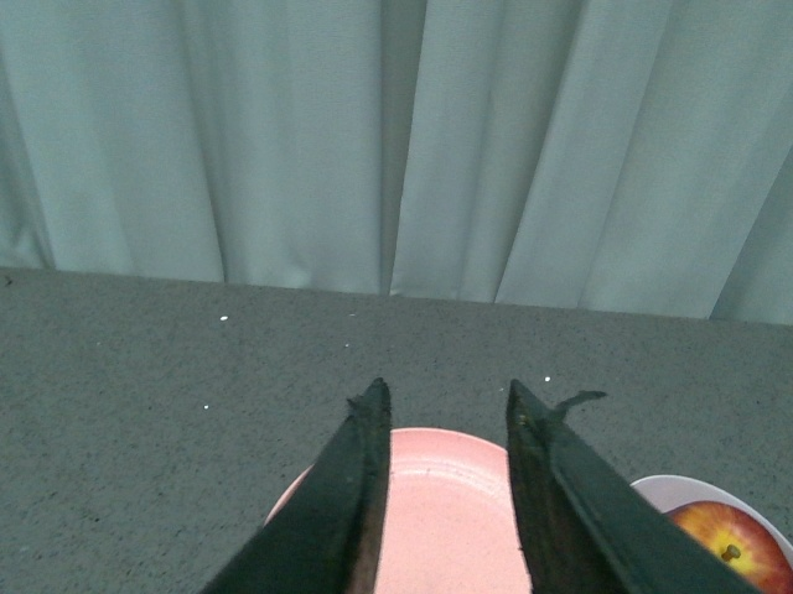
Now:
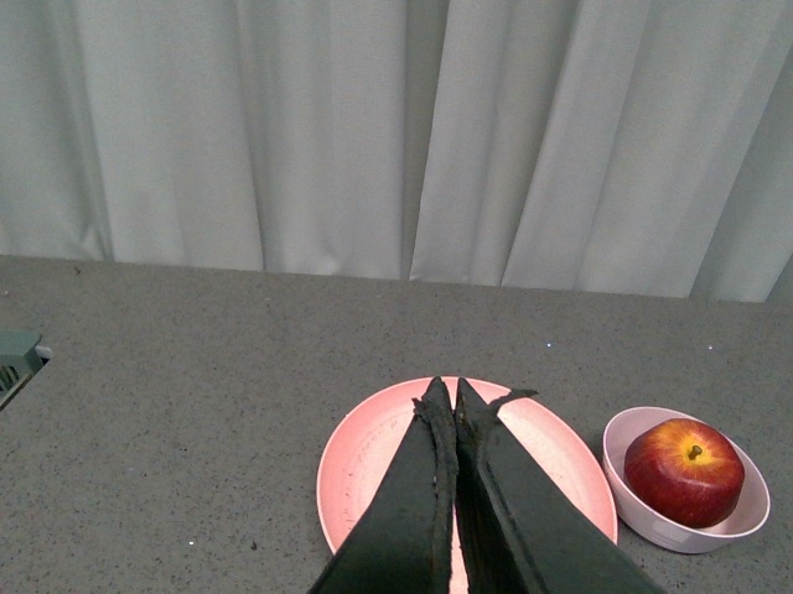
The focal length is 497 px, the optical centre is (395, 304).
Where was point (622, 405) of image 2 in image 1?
[633, 459]
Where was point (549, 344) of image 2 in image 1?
[548, 378]
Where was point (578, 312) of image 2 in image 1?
[582, 336]
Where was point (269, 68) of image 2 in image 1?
[219, 47]
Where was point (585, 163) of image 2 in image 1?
[595, 166]
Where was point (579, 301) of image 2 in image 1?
[584, 322]
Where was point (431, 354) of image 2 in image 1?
[408, 390]
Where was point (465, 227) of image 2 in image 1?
[453, 236]
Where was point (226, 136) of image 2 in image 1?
[171, 129]
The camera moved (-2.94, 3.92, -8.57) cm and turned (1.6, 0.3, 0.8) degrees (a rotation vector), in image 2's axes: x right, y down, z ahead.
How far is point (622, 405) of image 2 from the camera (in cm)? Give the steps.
Same point in image 1: (633, 459)
Lens distortion: small
Corrected for the turn = (633, 459) rotated by (-1.6, -0.3, -0.8) degrees = (634, 471)
Disparity in y = 471 - 405 = 66 px
Pixels from centre = 471 - 304 = 167 px
Depth = (focal length * move down - pixels from centre * move ahead) / disparity = (497 * 3.92 - 167 * (-8.57)) / 66 = (1948.24 - (-1431.19)) / 66 = 3379.43 / 66 = 51.2 cm
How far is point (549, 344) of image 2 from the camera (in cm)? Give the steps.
Same point in image 1: (548, 378)
Lens distortion: small
Corrected for the turn = (548, 378) rotated by (-1.6, -0.3, -0.8) degrees = (547, 390)
Disparity in y = 390 - 344 = 46 px
Pixels from centre = 390 - 304 = 86 px
Depth = (focal length * move down - pixels from centre * move ahead) / disparity = (497 * 3.92 - 86 * (-8.57)) / 46 = (1948.24 - (-737.02)) / 46 = 2685.26 / 46 = 58.4 cm
